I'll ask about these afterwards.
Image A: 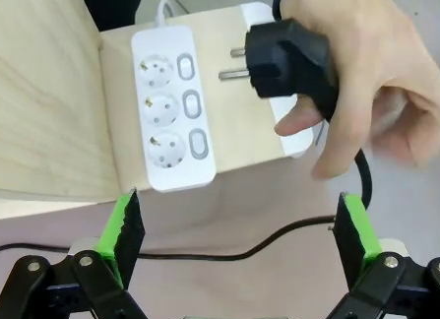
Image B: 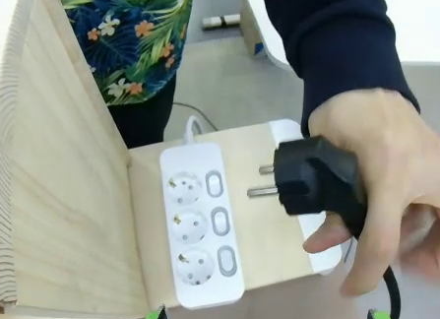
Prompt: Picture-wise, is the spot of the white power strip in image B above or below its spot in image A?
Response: below

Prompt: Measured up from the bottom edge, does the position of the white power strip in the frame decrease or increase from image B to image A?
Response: increase

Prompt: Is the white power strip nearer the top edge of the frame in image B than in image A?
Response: no

